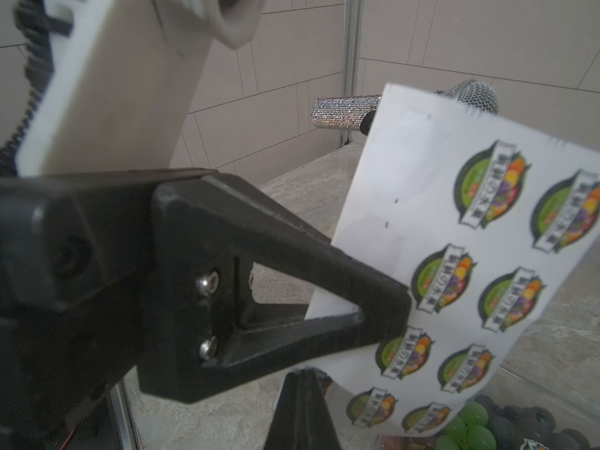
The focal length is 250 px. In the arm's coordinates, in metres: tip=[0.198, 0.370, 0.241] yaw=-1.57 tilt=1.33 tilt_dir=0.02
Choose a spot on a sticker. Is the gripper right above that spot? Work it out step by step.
Sticker: at (567, 211)
Spot straight below the gripper: (299, 383)
Gap right in the picture ~ 0.081 m
Gap up in the picture ~ 0.021 m
Picture right, in the arm's axes = (cos(yaw), sin(yaw)) = (cos(-1.57), sin(-1.57)) = (0.001, -1.000)
Picture up, in the arm's axes = (-sin(yaw), cos(yaw)) = (1.000, 0.001)
Move = gap right * picture right + gap up * picture up = 0.081 * (0.001, -1.000) + 0.021 * (1.000, 0.001) = (0.021, -0.081) m
Target = tip + move = (0.198, 0.370) + (0.021, -0.081) = (0.219, 0.289) m
Distance to move = sqrt(0.021**2 + (-0.081)**2) = 0.084 m
Lined up (within 0.02 m)? 0.084 >= 0.02, so no
